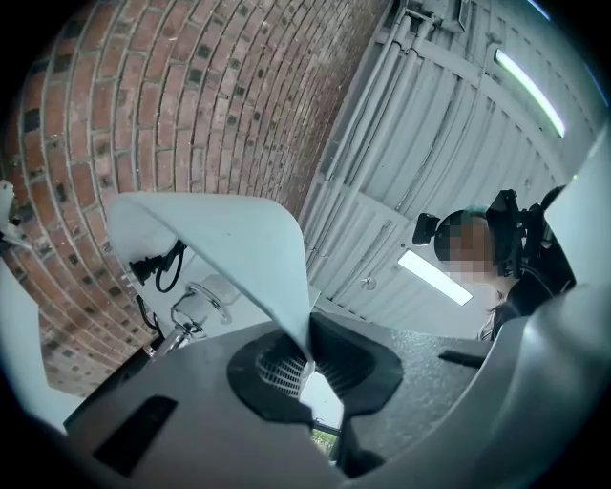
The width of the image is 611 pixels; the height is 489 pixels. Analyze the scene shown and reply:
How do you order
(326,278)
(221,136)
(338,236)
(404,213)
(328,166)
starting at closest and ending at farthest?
(221,136) → (328,166) → (404,213) → (338,236) → (326,278)

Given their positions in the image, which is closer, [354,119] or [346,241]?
[354,119]

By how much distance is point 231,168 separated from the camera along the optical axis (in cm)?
53.5

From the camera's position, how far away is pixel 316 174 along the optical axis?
143.2 cm

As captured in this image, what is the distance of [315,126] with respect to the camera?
0.900m

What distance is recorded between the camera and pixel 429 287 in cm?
170.5

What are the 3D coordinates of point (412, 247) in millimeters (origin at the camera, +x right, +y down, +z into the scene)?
(1359, 60, 1623)

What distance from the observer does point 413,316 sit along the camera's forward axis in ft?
6.536

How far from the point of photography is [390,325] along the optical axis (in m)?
2.277

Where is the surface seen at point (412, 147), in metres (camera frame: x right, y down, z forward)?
(1.149, -1.046, 1.195)

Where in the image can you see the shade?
(240, 249)

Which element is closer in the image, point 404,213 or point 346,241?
point 404,213

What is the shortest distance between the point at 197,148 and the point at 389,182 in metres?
1.763

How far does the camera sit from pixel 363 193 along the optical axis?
1.491m

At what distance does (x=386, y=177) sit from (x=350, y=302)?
81.86 inches

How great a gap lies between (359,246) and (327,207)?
819 millimetres

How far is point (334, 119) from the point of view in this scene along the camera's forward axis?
1.084 metres

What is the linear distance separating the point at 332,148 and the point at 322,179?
32.9 centimetres
